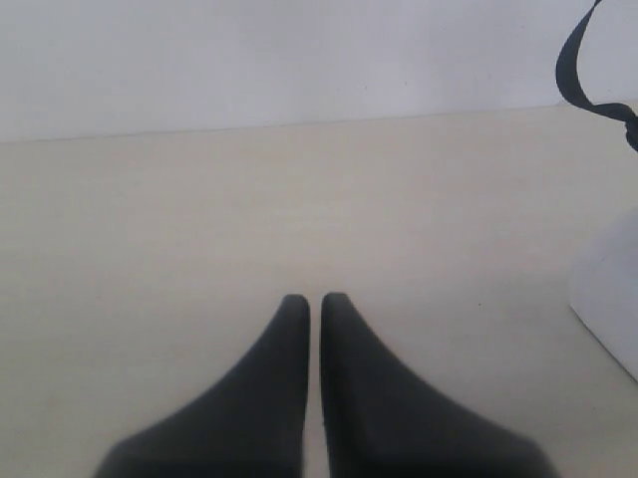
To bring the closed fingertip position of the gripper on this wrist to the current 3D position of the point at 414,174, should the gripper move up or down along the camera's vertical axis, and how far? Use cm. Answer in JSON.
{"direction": "up", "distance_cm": 7.3}

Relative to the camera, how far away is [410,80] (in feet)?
1.850

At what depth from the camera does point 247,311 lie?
0.327 m

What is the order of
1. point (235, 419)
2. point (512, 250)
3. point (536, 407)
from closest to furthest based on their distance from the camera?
point (235, 419)
point (536, 407)
point (512, 250)

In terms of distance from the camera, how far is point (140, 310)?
0.333m

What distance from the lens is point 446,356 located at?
292 millimetres

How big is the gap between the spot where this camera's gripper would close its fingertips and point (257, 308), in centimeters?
21.6

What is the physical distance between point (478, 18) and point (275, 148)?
25.9 cm

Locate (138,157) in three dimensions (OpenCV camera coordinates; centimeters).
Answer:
(-19.5, -6.5, 53.8)

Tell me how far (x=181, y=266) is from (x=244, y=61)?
0.266 meters

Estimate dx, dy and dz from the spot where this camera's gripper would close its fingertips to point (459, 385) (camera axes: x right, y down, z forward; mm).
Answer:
(77, 62, 155)

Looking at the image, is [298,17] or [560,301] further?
[298,17]

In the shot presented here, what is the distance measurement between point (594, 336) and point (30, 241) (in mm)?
427

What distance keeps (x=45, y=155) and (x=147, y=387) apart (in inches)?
15.06

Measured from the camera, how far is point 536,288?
1.107 ft

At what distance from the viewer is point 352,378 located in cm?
7.8

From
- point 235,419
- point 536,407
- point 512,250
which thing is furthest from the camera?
point 512,250

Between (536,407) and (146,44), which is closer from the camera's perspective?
(536,407)

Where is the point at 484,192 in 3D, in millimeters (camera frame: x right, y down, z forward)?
(151, -22, 443)

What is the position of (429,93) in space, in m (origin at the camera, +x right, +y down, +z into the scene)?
(0.131, -0.145, 0.574)

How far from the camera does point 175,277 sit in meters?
0.360

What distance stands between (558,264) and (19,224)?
44.3 centimetres

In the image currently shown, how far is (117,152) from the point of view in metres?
0.551

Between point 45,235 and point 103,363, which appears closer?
point 103,363

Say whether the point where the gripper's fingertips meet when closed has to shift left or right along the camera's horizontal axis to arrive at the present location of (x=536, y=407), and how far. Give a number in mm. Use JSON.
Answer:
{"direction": "right", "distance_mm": 114}

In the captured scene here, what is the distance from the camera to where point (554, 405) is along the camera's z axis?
261 mm

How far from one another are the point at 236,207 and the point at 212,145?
0.143 m
